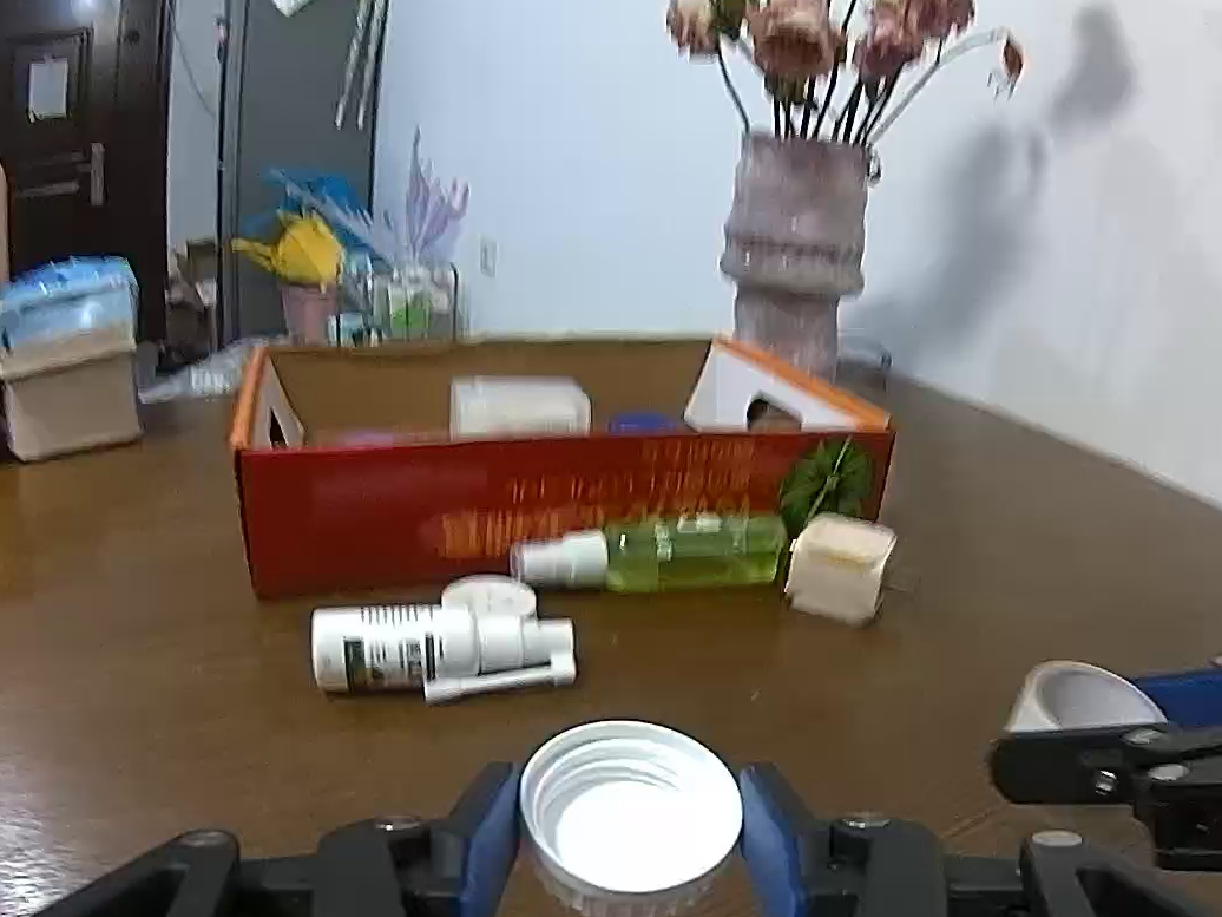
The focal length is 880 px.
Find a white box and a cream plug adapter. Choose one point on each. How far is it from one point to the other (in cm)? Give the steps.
White box: pixel (518, 407), depth ≈ 54.8 cm
Cream plug adapter: pixel (840, 555), depth ≈ 39.4 cm
Gap across the image ≈ 19.3 cm
Depth gap = 54.8 - 39.4 = 15.4 cm
Total distance = sqrt(gap across the image^2 + depth gap^2) = sqrt(19.3^2 + 15.4^2) = 24.7 cm
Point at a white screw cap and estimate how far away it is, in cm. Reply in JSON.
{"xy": [630, 820], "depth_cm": 15.0}
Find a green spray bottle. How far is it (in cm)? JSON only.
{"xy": [657, 551], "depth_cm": 39.8}
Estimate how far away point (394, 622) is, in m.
0.315
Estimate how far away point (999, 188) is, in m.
0.790
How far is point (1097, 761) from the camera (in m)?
0.175
